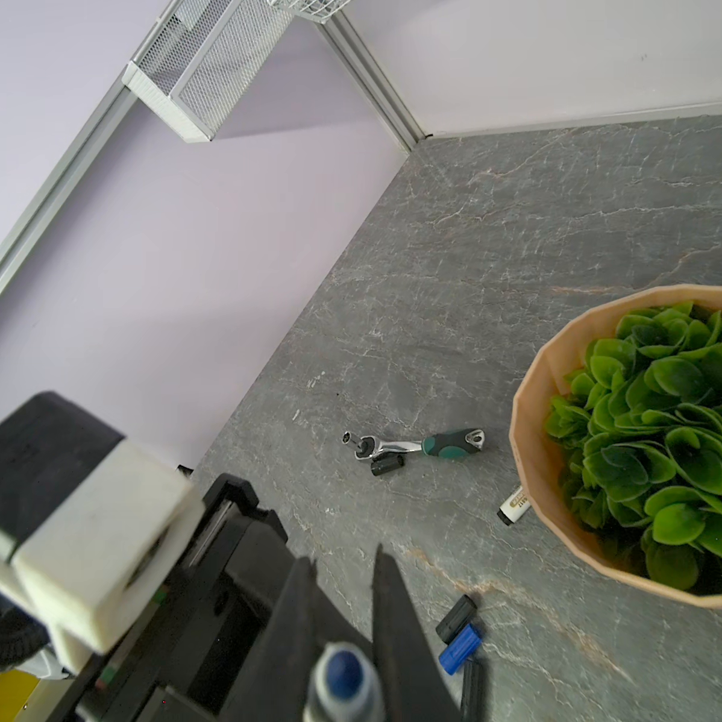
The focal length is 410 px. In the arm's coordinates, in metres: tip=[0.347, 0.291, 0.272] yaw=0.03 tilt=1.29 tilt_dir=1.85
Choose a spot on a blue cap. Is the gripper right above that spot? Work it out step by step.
Blue cap: pixel (460, 648)
Where the gripper would land: (629, 670)
Gap right in the picture ~ -0.102 m
Gap up in the picture ~ 0.019 m
Picture right, in the arm's axes = (cos(yaw), sin(yaw)) = (cos(0.03), sin(0.03)) = (1.000, 0.030)
Picture up, in the arm's axes = (-sin(yaw), cos(yaw)) = (-0.030, 1.000)
Move = gap right * picture right + gap up * picture up = -0.102 * (1.000, 0.030) + 0.019 * (-0.030, 1.000) = (-0.103, 0.016) m
Goal = tip + move = (0.347, 0.291) + (-0.103, 0.016) = (0.244, 0.307) m
Distance to move = sqrt((-0.103)**2 + 0.016**2) = 0.104 m
Lined up (within 0.02 m)? 0.104 >= 0.02, so no
